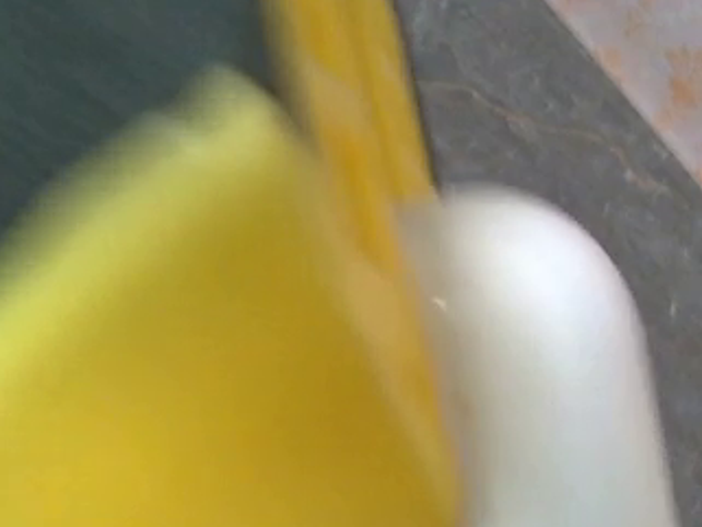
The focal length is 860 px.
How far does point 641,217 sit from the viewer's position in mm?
584

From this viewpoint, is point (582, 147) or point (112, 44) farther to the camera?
point (582, 147)

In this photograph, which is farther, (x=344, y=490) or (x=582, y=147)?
(x=582, y=147)

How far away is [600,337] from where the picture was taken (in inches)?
3.02

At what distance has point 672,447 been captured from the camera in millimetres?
472

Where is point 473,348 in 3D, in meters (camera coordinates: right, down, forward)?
(0.011, 0.008, 0.075)

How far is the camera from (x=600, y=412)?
0.243 ft

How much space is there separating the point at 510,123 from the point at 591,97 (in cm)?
8.6

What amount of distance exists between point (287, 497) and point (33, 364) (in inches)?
0.70

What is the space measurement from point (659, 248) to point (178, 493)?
1.839 feet

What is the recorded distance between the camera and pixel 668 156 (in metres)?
0.631

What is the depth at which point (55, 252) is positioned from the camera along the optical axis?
4.7 cm

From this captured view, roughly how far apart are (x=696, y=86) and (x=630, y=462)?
0.626m

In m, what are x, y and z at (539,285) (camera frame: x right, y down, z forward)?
(0.017, 0.002, 0.076)

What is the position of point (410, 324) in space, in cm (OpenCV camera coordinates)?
(0.4, 0.4, 6.1)

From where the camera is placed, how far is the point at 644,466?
0.075 metres

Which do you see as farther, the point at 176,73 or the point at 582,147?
the point at 582,147

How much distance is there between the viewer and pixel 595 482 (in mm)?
72

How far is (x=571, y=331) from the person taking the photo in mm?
76

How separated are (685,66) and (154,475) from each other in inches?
26.14
